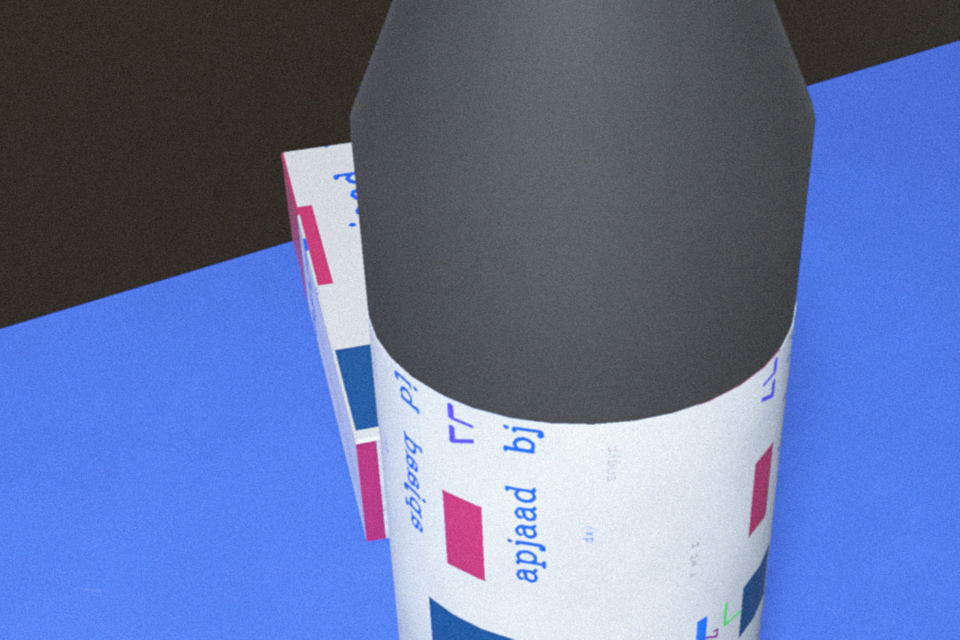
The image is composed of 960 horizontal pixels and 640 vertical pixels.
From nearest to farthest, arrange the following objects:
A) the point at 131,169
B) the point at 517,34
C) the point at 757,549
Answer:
1. the point at 517,34
2. the point at 757,549
3. the point at 131,169

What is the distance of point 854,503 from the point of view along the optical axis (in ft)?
1.42

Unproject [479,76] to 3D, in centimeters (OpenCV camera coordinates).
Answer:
(0.0, -3.5, 21.2)

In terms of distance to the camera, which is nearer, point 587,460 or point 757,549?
point 587,460

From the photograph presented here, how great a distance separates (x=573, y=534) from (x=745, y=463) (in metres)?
0.03

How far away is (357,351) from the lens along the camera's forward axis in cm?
43.7

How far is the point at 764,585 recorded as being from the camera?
28.9cm

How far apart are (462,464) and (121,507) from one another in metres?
0.23

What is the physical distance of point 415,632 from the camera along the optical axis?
11.34 inches

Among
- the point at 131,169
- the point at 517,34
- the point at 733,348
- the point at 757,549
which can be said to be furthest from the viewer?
the point at 131,169

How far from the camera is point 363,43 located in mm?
2281

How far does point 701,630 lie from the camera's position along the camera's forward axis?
27.0cm

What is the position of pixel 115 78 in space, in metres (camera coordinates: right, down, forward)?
(-0.546, -0.362, 2.213)

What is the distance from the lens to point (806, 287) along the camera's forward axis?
0.52m

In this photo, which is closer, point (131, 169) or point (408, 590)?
point (408, 590)

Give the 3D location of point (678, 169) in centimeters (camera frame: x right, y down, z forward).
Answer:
(2.9, -2.2, 21.2)

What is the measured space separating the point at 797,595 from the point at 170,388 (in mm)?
214

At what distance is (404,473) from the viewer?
0.26 meters

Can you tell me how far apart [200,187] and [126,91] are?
1.065ft

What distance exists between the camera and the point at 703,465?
245mm

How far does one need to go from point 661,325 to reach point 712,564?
0.06m

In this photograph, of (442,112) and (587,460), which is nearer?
(442,112)

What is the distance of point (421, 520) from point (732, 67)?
0.327 feet
